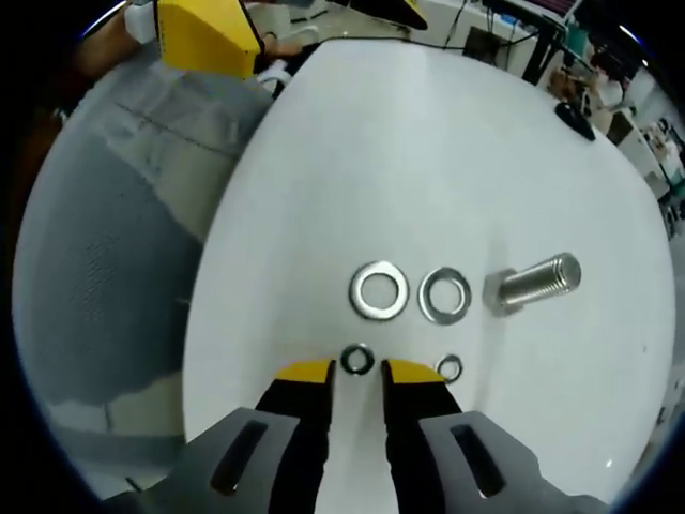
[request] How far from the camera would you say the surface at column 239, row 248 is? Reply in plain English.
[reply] The surface at column 239, row 248 is at a depth of 14.5 centimetres.
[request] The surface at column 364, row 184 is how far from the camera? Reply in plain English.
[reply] The distance from the camera to the surface at column 364, row 184 comes out to 15.4 centimetres.
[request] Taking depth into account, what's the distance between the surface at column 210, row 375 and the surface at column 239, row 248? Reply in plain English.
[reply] The distance separating the surface at column 210, row 375 and the surface at column 239, row 248 is roughly 9.3 centimetres.
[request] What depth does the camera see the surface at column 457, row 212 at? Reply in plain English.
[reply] Looking through the camera, the surface at column 457, row 212 is about 14.5 centimetres away.
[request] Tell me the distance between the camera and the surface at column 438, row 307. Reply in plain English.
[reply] From where the picture was taken, the surface at column 438, row 307 is about 12.8 centimetres away.
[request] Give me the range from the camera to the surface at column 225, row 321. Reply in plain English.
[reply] The surface at column 225, row 321 lies at roughly 13.1 centimetres from the camera.
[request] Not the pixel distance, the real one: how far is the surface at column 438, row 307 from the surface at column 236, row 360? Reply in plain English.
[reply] The distance of the surface at column 438, row 307 from the surface at column 236, row 360 is about 13.2 centimetres.
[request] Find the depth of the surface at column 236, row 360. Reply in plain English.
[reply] In camera coordinates, the surface at column 236, row 360 has a depth of 12.4 centimetres.
